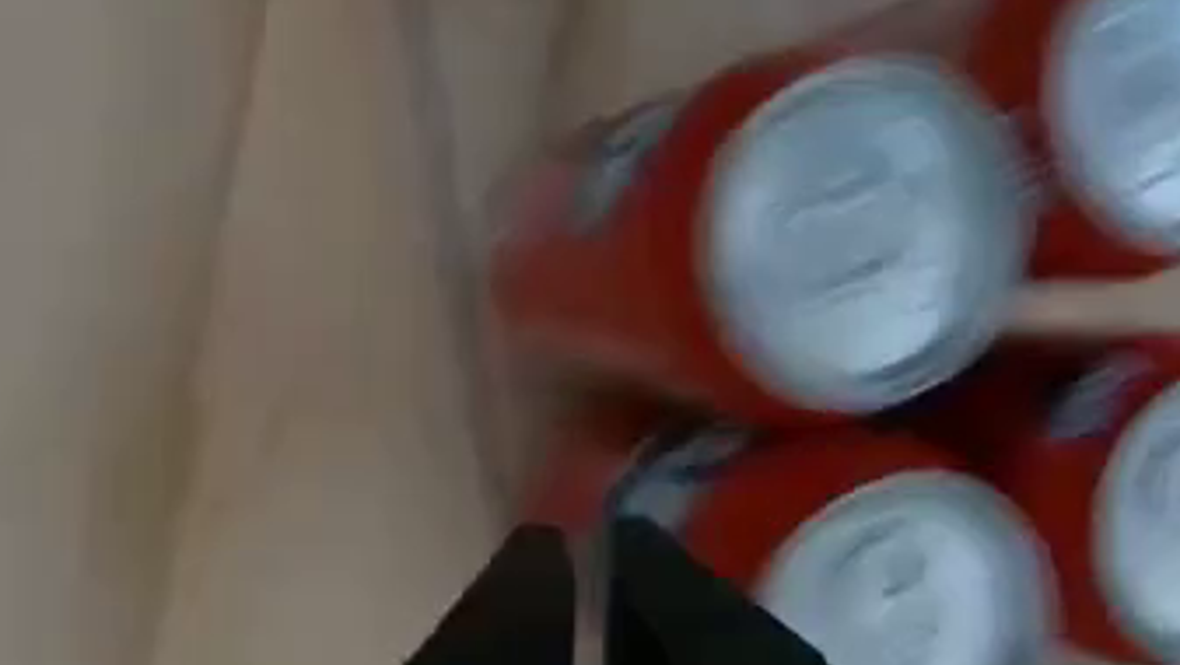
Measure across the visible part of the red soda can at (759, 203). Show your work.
Real span ≈ 5.7 cm
Edge pixels: (759, 61), (759, 418)
Span in the image = 418 - 61 = 357 px
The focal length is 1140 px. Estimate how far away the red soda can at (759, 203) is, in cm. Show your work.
Depth = focal length * real span / span in the image = 1140 * 5.7 / 357 = 18.2 cm
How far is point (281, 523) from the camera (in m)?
0.288
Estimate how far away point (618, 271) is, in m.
0.196
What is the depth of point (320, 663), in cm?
29.2
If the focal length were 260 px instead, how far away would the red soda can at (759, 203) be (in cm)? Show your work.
Depth = focal length * real span / span in the image = 260 * 5.7 / 357 = 4.2 cm
